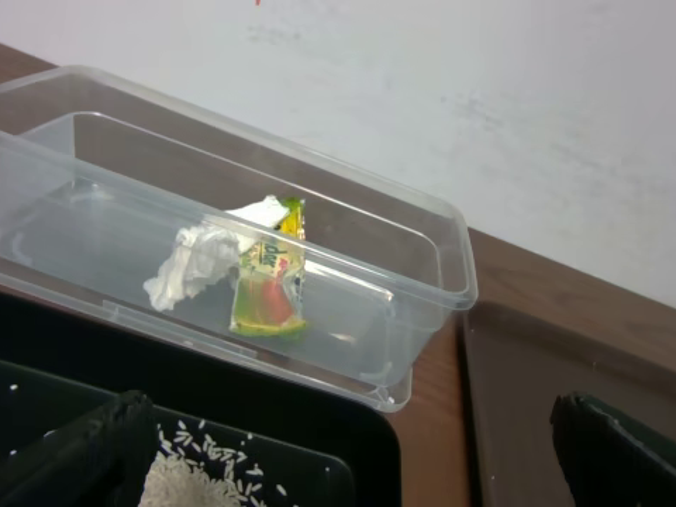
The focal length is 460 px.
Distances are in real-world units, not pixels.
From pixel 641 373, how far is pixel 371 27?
47.6cm

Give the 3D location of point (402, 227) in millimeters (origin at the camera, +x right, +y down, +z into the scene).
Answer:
(54, -22, 380)

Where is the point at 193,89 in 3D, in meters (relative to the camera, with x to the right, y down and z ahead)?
(-0.183, -0.209, 0.588)

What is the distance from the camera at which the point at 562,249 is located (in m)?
0.619

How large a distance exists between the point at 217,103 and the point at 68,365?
423mm

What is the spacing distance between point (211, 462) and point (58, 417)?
0.268ft

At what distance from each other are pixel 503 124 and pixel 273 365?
1.363 feet

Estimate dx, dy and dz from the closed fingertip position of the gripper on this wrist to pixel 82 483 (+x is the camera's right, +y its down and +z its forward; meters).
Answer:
(-0.041, 0.001, -0.025)

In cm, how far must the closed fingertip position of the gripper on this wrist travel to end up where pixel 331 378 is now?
22.8

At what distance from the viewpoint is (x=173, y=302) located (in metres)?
0.301

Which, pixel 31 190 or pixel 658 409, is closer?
pixel 31 190

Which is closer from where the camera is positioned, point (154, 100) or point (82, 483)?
point (82, 483)

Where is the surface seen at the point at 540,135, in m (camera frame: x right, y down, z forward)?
(0.248, -0.144, 0.551)

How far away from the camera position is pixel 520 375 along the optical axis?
39.4 cm

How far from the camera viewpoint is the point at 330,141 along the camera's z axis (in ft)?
1.948

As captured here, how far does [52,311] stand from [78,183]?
7.2 cm

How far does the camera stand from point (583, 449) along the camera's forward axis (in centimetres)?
8.3

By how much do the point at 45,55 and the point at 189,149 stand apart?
376 mm

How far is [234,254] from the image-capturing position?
0.873ft

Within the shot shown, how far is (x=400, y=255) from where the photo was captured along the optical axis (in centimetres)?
39.0

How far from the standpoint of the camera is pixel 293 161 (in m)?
0.368

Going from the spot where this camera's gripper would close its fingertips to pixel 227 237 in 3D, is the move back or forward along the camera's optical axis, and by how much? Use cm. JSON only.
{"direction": "forward", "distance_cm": 16.4}

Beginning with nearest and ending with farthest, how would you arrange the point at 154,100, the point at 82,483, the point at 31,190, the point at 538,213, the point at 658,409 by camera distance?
1. the point at 82,483
2. the point at 31,190
3. the point at 154,100
4. the point at 658,409
5. the point at 538,213

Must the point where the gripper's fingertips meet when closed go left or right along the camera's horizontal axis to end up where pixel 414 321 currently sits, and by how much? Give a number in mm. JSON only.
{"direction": "right", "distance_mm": 44}

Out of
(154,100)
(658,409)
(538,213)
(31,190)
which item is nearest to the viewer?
(31,190)

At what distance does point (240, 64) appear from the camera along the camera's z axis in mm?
564

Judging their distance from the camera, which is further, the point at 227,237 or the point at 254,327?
the point at 254,327
